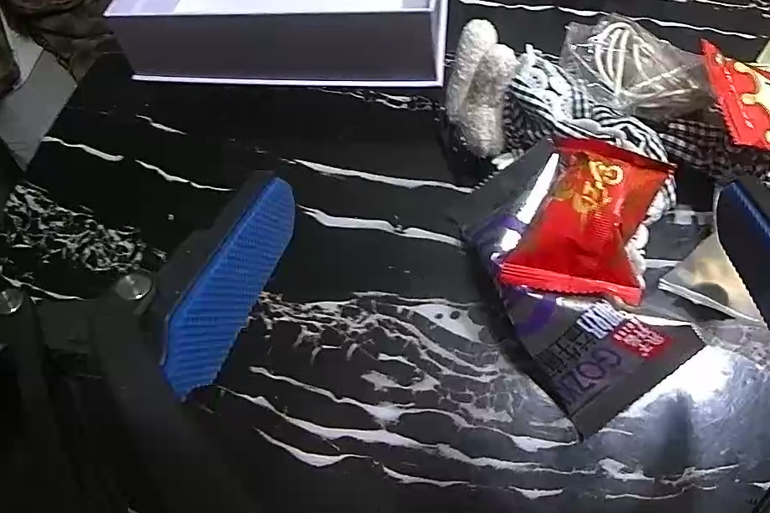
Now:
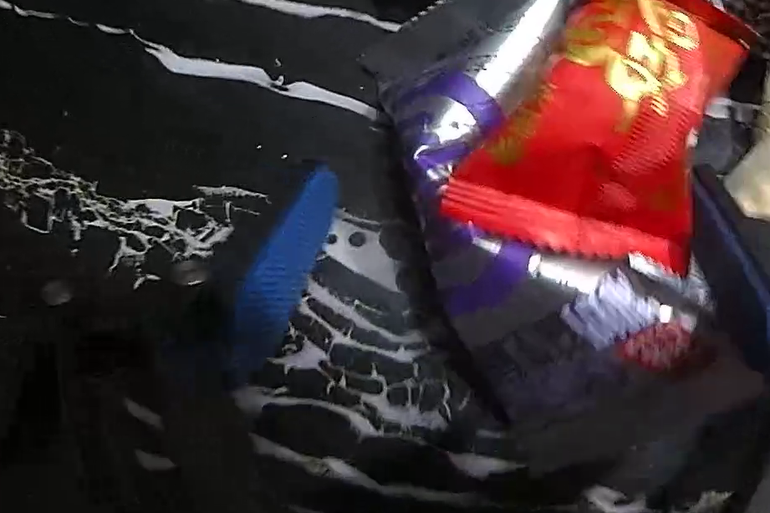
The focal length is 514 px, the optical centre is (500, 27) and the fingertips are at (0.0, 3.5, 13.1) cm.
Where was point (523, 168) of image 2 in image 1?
[539, 254]
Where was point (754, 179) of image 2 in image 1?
[702, 260]
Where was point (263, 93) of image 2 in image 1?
[390, 236]
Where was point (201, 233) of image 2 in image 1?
[357, 319]
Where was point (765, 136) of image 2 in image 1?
[713, 232]
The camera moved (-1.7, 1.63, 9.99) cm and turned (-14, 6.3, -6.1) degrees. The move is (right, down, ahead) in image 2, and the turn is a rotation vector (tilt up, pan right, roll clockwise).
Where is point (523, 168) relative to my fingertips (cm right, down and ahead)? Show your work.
Match in image 1: (539, 254)
Lens distortion: large, but it mostly cancels out here
With the camera's turn undone = (539, 254) rotated by (14, -6.3, 6.1) degrees = (465, 116)
Parallax in x = 465 - 523 = -58 px
Pixels from centre = 465 - 500 = -35 px
Depth = (focal length * move right - pixels from centre * move ahead) / parallax = (514 * (-1.7) - (-35) * 9.99) / (-58) = (-873.8 - (-349.65)) / (-58) = -524.15 / (-58) = 9.0 cm
Right of the camera = (x - centre x) * depth / focal length = (523 - 500) * 9.0 / 514 = 0.4 cm
Down from the camera = (y - centre y) * depth / focal length = (168 - 27) * 9.0 / 514 = 2.5 cm
From the fingertips = (right, down, depth) - fingertips = (0.4, 2.5, 9.0) - (0.0, 3.5, 13.1) = (0.4, -1.0, -4.1) cm
Between the fingers? no
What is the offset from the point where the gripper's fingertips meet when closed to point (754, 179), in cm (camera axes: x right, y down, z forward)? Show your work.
Match in image 1: (702, 260)
Lens distortion: large, but it mostly cancels out here
With the camera's turn undone = (702, 260) rotated by (14, -6.3, 6.1) degrees = (610, 131)
Parallax in x = 610 - 754 = -144 px
Pixels from centre = 610 - 500 = 110 px
Depth = (focal length * move right - pixels from centre * move ahead) / parallax = (514 * (-1.7) - 110 * 9.99) / (-144) = (-873.8 - 1098.9) / (-144) = -1972.7 / (-144) = 13.7 cm
Right of the camera: about 7.7 cm
Down from the camera: about 4.6 cm
From the fingertips = (right, down, depth) - fingertips = (7.7, 4.6, 13.7) - (0.0, 3.5, 13.1) = (7.7, 1.1, 0.6) cm
Between the fingers? no
